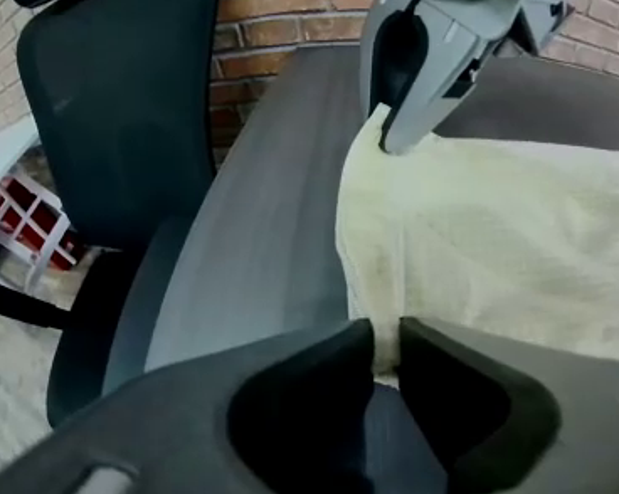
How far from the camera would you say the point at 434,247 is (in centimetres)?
13.4

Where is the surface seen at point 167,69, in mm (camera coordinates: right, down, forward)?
(-239, -256, 334)

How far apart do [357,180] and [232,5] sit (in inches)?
19.23

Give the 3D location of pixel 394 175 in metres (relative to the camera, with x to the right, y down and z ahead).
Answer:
(0.055, -0.047, 0.156)

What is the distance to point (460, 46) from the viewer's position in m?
0.082

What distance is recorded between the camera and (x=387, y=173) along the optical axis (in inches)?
6.16

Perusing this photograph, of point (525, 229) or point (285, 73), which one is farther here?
point (285, 73)

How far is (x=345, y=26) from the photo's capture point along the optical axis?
363 millimetres

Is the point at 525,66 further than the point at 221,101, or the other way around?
the point at 221,101

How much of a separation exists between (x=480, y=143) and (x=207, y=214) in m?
0.225

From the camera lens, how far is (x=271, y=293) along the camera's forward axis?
15.3cm

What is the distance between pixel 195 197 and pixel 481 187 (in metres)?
0.460

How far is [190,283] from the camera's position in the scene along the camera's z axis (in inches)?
6.63

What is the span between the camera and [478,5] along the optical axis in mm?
62

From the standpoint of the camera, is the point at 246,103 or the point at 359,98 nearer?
the point at 359,98

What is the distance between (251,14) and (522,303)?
585mm

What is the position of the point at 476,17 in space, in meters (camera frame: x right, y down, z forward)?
(0.067, -0.100, 0.066)

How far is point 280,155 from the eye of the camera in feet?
0.724

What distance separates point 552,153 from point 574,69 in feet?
1.565

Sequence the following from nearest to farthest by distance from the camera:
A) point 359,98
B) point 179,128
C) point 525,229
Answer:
point 525,229
point 359,98
point 179,128

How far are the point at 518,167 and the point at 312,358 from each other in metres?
0.190

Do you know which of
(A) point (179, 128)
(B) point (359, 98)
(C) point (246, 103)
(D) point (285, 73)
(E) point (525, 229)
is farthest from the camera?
(C) point (246, 103)

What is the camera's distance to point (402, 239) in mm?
139
